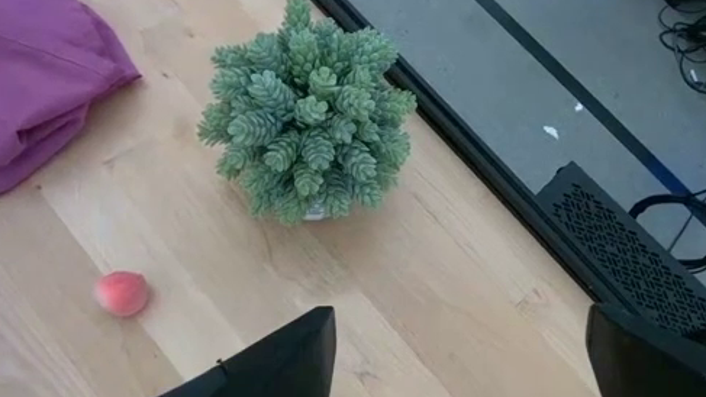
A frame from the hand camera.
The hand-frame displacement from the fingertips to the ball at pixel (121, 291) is 22.2cm to the left, 9.2cm down and 20.5cm forward.
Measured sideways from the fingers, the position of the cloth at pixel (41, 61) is 31.0cm to the left.
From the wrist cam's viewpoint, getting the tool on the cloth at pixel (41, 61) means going up.
